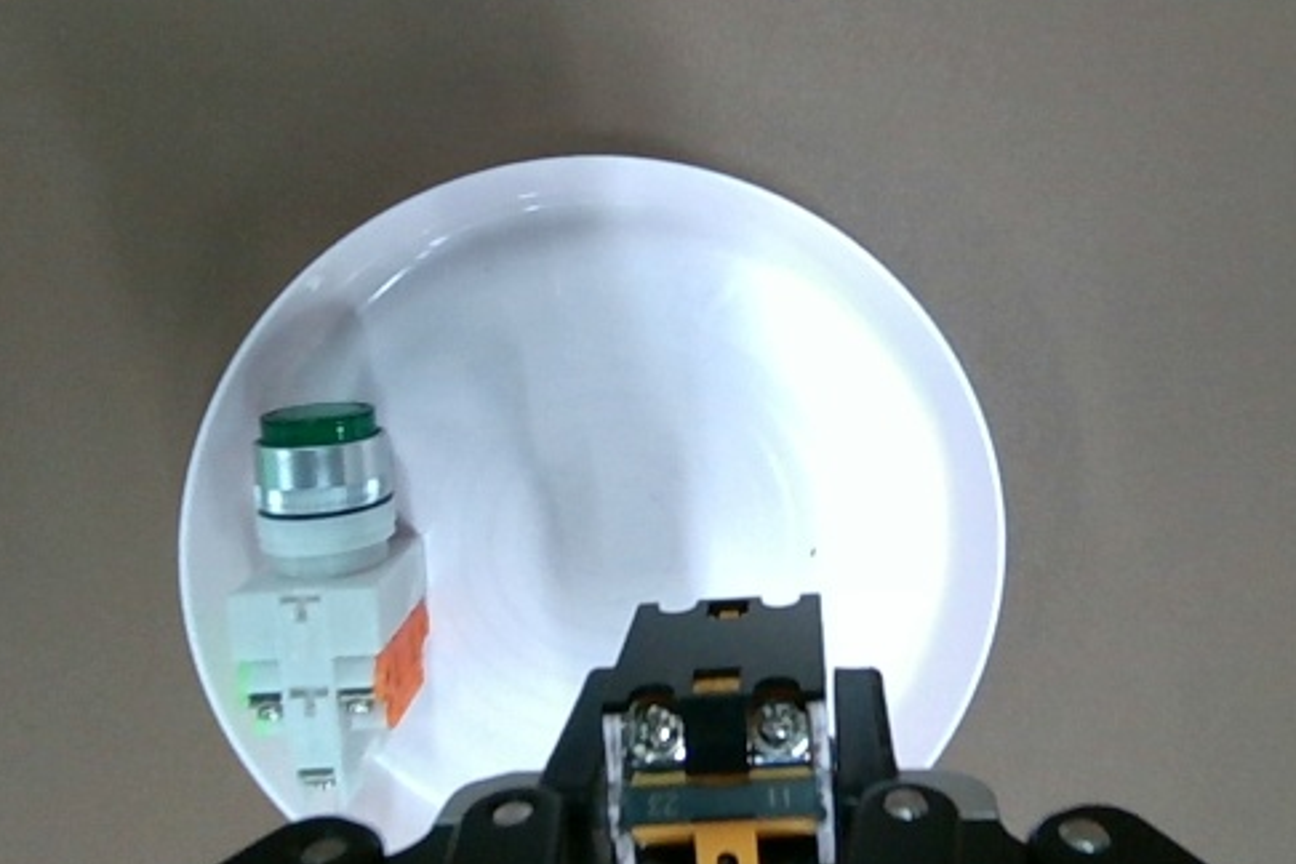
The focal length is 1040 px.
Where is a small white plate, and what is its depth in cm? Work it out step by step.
Location: (649, 385)
Endpoints: (180, 548), (983, 423)
Span in pixels = √((983 − 180)² + (548 − 423)²) = 813 px
Real span ≈ 17.9 cm
Distance = focal length × real span / span in pixels = 1040 × 17.9 / 813 = 22.9 cm
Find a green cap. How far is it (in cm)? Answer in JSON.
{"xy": [324, 422], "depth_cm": 21.4}
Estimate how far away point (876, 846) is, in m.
0.109
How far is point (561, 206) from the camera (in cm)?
23.0
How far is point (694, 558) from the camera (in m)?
0.251
